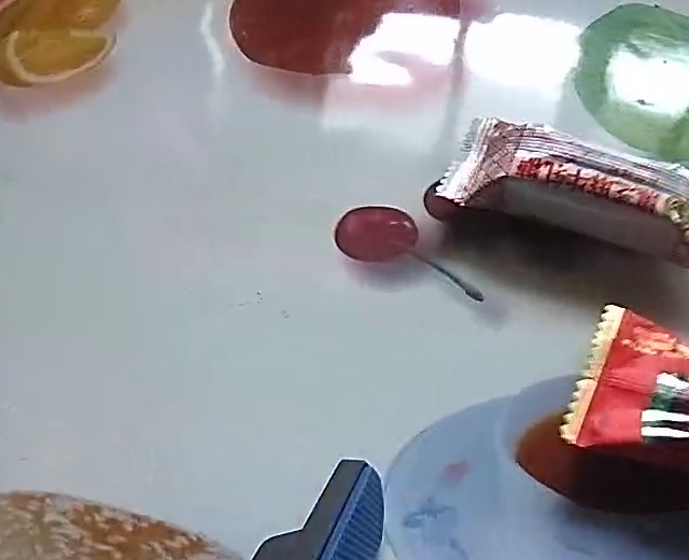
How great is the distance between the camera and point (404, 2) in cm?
22.4

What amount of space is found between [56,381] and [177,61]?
0.371 feet

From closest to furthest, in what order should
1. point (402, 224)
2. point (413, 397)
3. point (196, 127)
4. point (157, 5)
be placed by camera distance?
1. point (413, 397)
2. point (402, 224)
3. point (196, 127)
4. point (157, 5)

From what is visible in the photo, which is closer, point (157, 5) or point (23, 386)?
point (23, 386)

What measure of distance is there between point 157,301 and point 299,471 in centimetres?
5.5

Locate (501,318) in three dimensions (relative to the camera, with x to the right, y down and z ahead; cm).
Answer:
(3.6, 0.9, 14.9)

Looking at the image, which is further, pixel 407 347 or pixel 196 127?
pixel 196 127

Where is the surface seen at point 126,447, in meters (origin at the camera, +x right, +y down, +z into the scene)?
(-0.049, 0.035, 0.136)

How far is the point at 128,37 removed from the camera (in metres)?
0.220

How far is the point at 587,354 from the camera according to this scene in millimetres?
142

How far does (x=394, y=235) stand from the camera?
0.164 metres

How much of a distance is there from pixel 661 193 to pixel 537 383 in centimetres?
5.7

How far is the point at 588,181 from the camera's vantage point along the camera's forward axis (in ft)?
0.491

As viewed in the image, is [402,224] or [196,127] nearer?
[402,224]

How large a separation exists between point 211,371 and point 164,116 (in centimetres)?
8.7

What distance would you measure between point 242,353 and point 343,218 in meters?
0.044

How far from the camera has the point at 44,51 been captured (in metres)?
0.219

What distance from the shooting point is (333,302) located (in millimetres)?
154

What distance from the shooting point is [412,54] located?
0.206 meters

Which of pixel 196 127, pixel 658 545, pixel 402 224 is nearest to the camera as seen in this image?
pixel 658 545

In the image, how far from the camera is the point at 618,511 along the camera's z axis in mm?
121

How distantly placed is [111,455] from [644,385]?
0.116 metres

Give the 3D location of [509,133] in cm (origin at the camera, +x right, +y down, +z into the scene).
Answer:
(4.1, -3.8, 16.4)
